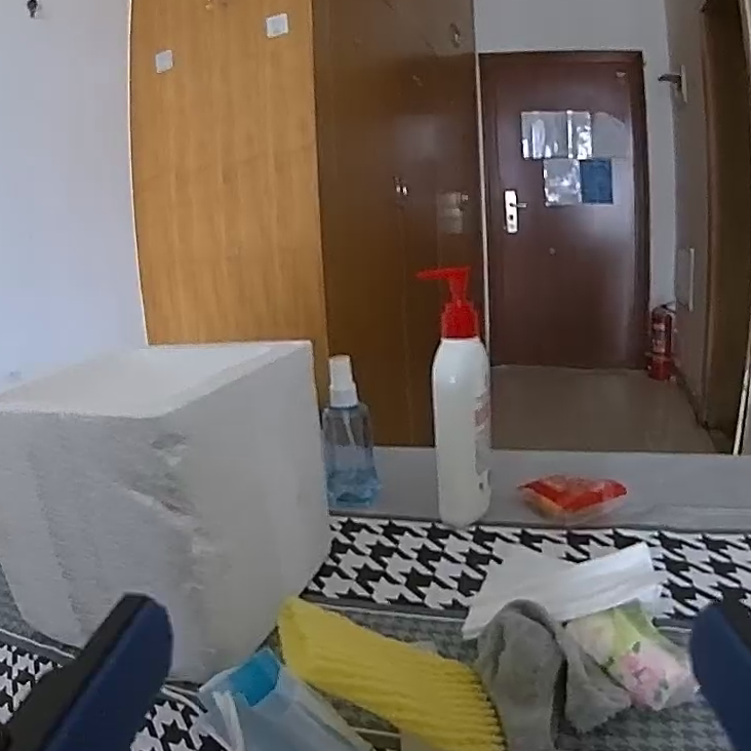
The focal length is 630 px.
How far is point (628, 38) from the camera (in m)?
3.21
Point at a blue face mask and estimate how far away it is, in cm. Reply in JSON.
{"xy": [281, 734], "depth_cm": 21.4}
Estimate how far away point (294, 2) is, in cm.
131.2
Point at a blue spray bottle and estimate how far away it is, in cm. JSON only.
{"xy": [350, 451], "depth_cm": 53.8}
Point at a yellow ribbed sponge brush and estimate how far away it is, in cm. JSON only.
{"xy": [399, 677], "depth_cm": 26.0}
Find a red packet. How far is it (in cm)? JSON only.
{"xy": [574, 495], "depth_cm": 49.1}
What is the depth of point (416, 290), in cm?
236.4
